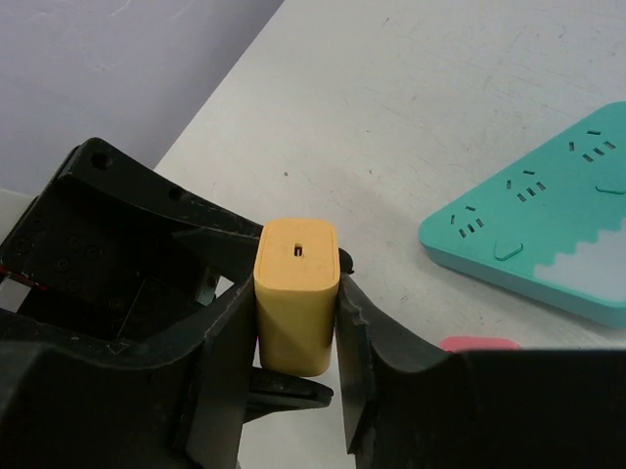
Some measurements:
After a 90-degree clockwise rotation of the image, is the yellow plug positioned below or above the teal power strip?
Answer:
above
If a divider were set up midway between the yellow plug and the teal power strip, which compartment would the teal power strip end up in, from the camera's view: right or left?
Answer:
right
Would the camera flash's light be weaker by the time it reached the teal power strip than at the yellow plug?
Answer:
yes
